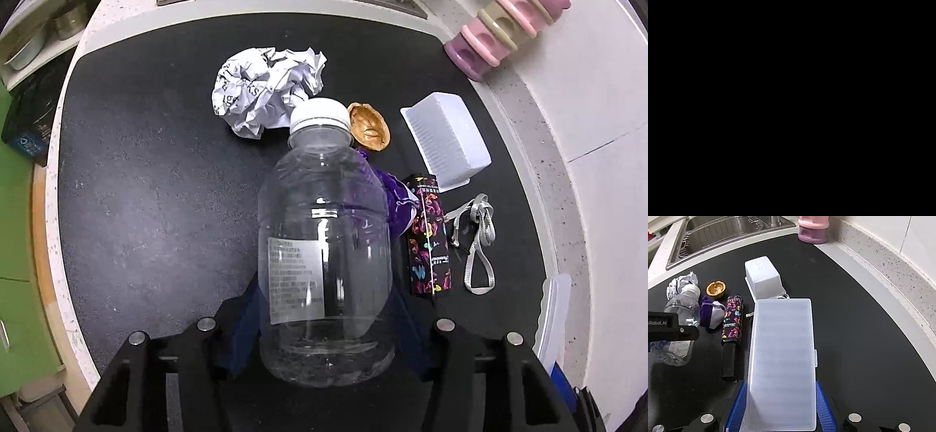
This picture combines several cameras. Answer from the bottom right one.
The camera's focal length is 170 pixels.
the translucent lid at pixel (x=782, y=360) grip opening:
1.9 inches.
